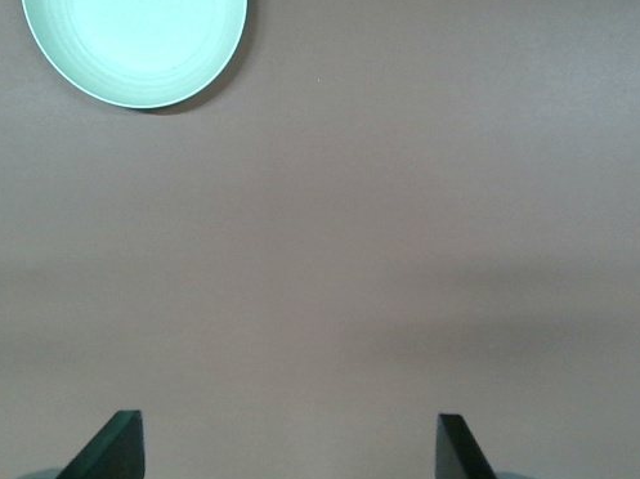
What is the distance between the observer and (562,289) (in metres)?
0.598

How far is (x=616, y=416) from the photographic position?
62.7 centimetres

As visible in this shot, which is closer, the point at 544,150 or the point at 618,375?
the point at 544,150

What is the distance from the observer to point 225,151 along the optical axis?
0.560 meters

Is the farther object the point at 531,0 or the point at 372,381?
the point at 372,381

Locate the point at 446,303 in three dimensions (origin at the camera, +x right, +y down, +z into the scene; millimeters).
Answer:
(152, 77, 598)

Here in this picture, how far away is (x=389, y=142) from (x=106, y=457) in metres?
0.487

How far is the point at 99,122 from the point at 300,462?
0.475 metres

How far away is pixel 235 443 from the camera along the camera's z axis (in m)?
0.626

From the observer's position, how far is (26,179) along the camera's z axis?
22.05 inches

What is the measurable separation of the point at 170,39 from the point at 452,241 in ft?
1.267

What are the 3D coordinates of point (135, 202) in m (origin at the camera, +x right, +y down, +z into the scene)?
(-0.209, -0.042, 0.568)

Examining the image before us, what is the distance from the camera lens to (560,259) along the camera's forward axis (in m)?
0.592

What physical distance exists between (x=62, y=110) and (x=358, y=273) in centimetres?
37.8

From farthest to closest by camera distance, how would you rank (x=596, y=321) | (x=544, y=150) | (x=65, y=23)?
(x=596, y=321) → (x=544, y=150) → (x=65, y=23)

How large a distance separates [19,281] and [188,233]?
206mm

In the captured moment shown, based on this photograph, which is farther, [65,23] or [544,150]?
[544,150]

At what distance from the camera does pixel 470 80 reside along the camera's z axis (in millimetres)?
553

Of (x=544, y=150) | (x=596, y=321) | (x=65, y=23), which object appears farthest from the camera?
(x=596, y=321)

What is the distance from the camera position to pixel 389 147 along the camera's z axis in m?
0.564

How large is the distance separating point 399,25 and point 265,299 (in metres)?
0.344

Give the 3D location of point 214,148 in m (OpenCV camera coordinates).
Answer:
(-0.118, -0.101, 0.559)

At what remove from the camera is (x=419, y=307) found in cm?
59.8
